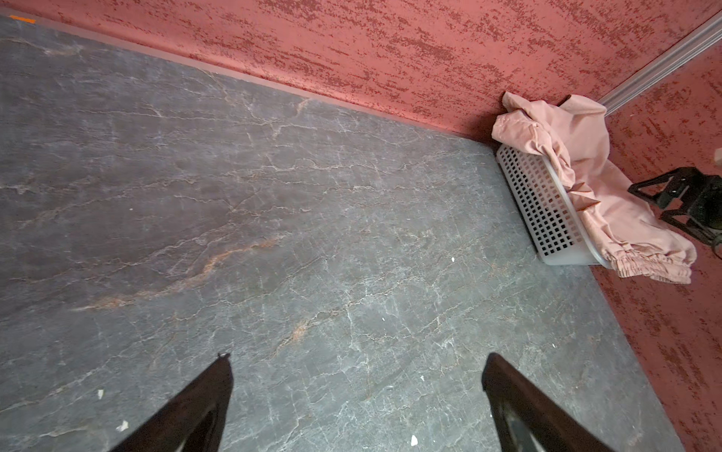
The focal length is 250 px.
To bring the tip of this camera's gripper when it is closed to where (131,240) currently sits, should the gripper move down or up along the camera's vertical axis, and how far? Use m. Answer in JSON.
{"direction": "up", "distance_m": 0.037}

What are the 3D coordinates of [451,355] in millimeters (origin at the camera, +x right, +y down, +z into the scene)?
(127, 167, 346)

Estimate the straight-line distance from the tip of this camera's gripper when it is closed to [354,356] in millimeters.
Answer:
215

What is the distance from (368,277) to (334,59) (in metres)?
0.340

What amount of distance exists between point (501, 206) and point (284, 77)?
1.637 ft

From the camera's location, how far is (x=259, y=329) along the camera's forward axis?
259 mm

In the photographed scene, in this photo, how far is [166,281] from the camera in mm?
242

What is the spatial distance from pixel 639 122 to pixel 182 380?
97.2 cm

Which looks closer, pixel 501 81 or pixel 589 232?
pixel 589 232

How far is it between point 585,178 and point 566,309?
0.287 metres

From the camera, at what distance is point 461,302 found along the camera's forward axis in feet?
1.290

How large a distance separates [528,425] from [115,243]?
0.324 meters

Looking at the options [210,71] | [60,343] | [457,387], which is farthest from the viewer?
[210,71]

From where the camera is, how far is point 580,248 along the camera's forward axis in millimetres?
466

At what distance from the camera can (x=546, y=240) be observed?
51.6 cm

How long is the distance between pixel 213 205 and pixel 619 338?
811mm

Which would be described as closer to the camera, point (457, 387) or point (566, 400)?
point (457, 387)

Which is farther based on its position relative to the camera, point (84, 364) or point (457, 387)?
point (457, 387)

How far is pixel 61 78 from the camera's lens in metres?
0.276

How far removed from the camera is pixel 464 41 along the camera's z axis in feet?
1.429

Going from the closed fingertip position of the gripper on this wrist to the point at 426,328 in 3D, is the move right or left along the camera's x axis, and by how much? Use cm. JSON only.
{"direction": "right", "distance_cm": 9.5}

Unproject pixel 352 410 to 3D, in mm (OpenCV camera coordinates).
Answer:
(-6, 182, 266)

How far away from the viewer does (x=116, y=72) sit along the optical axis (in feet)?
1.004

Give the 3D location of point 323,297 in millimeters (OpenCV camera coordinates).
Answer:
(-41, 81, 302)

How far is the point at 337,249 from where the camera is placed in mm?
338

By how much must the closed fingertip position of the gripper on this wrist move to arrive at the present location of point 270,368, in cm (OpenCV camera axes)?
(-8.5, 8.2, 15.5)

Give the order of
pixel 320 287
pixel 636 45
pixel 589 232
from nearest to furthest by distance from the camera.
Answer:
pixel 320 287
pixel 589 232
pixel 636 45
